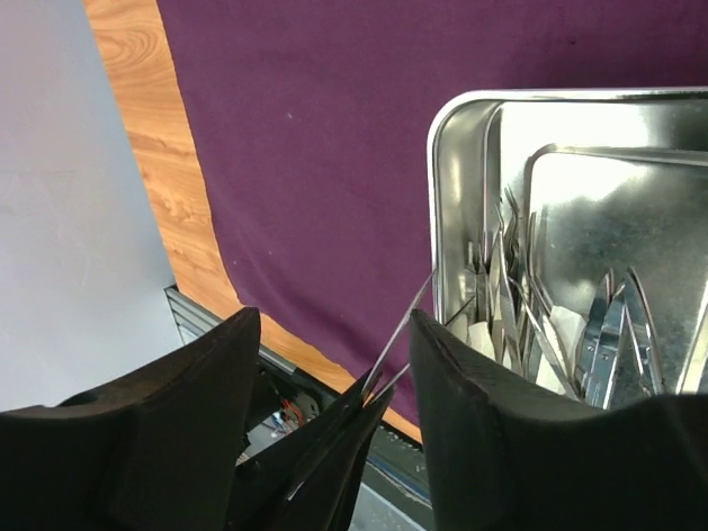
* **the spot at pixel column 495, row 279 depth (from camera):** 26.9 cm
* **the spot at pixel column 18, row 302 depth (from camera):** 62.0 cm
* **the spot at pixel column 269, row 178 depth (from camera):** 40.0 cm
* **the spot at pixel column 409, row 502 depth (from camera):** 47.5 cm
* **the spot at pixel column 99, row 299 depth (from camera):** 70.1 cm
